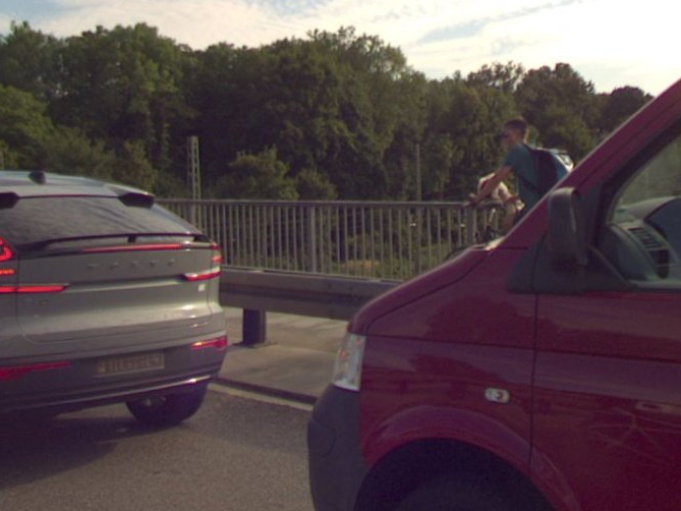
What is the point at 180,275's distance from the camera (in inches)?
218

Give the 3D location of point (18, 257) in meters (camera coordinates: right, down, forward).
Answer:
(-1.59, 0.00, 5.01)

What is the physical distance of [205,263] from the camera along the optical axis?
5.73 m

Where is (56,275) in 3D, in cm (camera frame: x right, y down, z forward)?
(-141, 9, 503)

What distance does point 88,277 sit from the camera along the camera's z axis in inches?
202

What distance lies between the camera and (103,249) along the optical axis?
513 cm

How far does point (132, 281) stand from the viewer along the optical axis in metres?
5.36

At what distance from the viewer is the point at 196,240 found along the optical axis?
567cm

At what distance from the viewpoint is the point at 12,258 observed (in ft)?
16.1

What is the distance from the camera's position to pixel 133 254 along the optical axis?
5.29 meters

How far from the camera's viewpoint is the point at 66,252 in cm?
503

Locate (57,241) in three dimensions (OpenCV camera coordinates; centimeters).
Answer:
(-144, -7, 514)

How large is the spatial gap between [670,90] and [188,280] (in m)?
3.63
